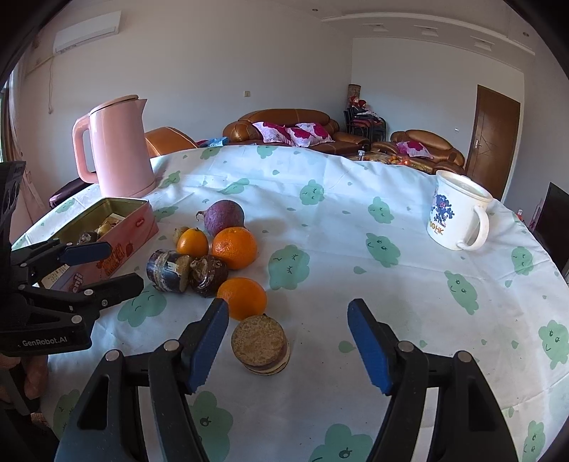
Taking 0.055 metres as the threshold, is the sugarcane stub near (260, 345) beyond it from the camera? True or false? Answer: true
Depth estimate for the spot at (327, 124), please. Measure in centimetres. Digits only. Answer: 314.1
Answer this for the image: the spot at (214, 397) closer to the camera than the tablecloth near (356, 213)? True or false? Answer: true
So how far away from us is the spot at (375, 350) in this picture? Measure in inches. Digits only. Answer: 2.9
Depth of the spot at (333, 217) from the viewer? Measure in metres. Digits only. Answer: 0.313
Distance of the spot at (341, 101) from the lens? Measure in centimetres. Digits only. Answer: 357.0
